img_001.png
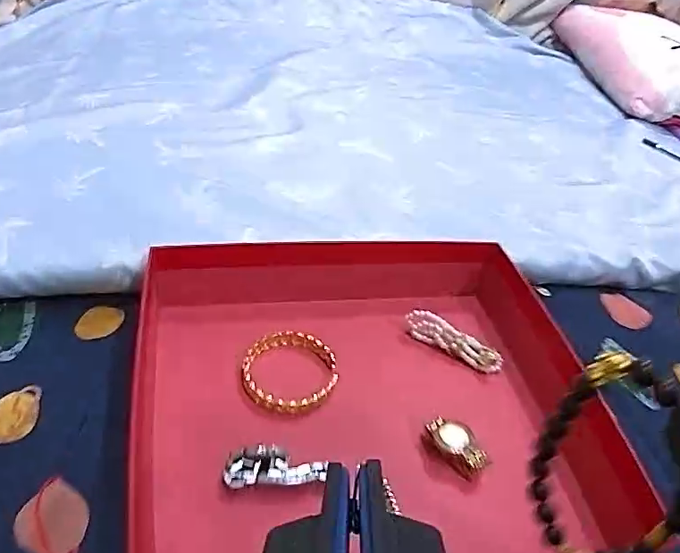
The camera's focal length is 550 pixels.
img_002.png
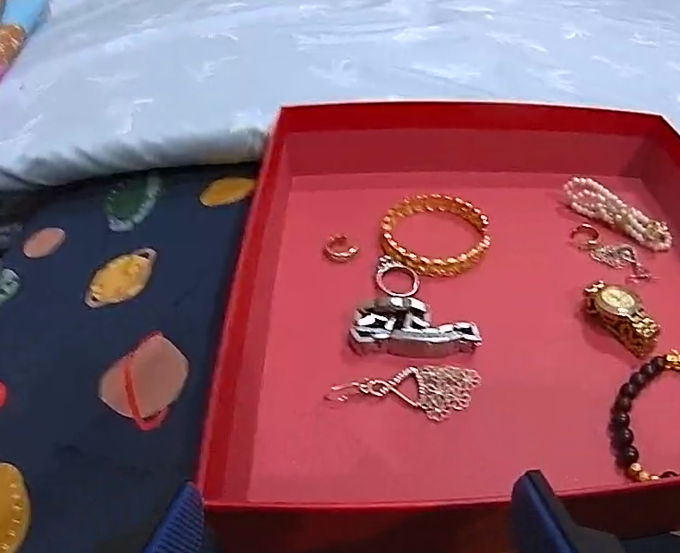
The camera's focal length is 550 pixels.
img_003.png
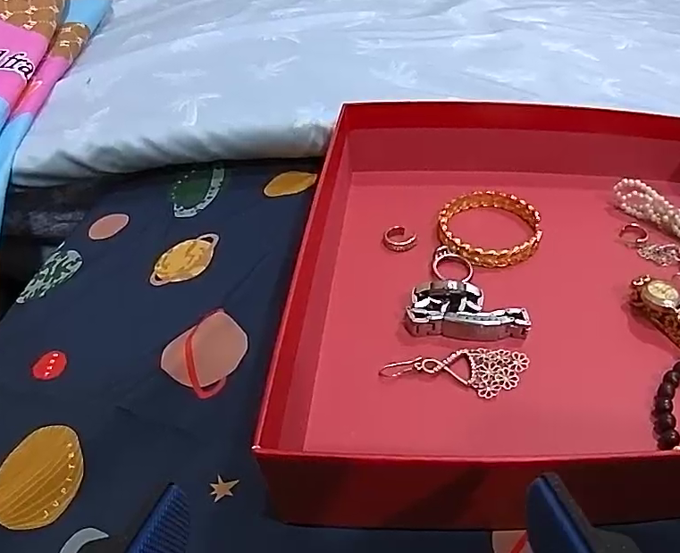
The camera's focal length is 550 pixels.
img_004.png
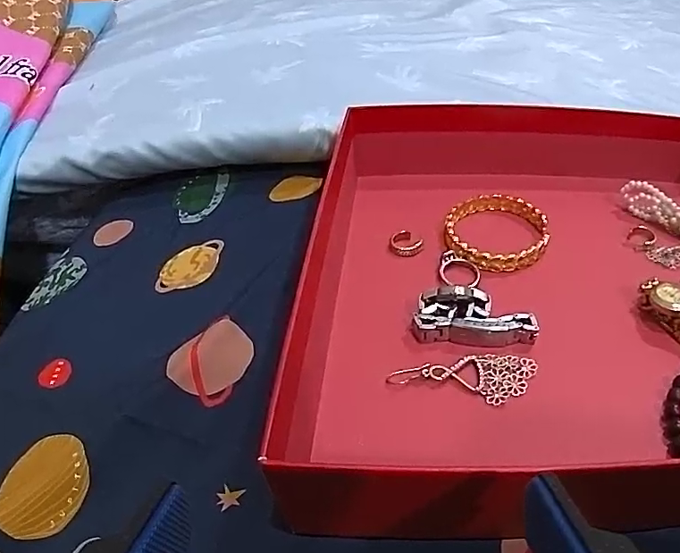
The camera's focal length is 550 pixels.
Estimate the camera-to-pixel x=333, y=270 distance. 10 inches
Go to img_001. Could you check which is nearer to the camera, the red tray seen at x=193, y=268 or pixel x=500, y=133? the red tray seen at x=193, y=268
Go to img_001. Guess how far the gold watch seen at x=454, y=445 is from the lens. 11 inches
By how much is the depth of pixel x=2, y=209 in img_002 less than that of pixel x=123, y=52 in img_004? 7 inches
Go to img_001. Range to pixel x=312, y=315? 14 inches
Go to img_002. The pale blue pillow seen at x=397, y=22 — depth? 18 inches
